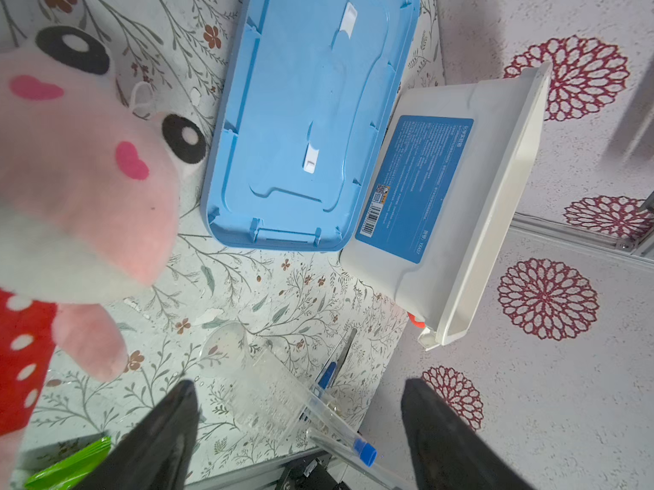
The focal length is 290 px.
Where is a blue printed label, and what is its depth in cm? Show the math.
Location: (426, 146)
Endpoints: (381, 167), (446, 192)
Size in pixels = sqrt((446 - 381)**2 + (192 - 167)**2) = 70 px
Real size ~ 9.7 cm
Distance from the camera = focal length * real size / size in pixels = 290 * 9.7 / 70 = 40.2 cm
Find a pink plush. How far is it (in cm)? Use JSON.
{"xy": [50, 178], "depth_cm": 10.6}
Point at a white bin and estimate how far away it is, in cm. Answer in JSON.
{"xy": [437, 286], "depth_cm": 33.5}
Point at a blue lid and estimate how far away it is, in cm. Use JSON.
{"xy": [324, 34], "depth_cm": 28.2}
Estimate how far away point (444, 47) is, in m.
0.54
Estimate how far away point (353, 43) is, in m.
0.32
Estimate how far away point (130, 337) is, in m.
0.23
